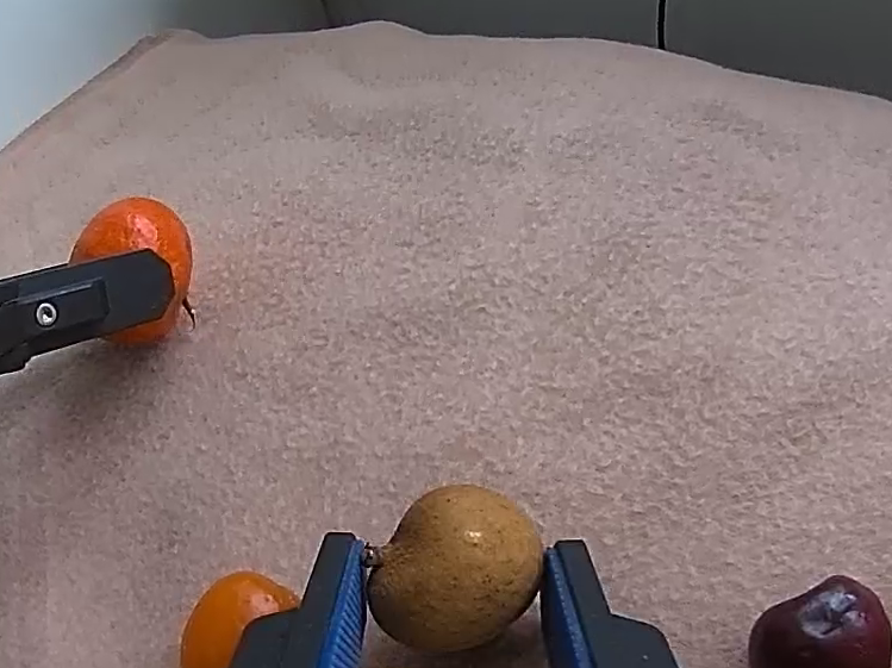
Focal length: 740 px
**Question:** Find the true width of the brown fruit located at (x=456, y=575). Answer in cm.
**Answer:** Roughly 2.5 centimetres.

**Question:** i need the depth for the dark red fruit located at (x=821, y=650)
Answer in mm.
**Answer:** Roughly 95 millimetres.

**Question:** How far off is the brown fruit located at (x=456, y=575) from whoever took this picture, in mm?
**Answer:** Roughly 114 millimetres.

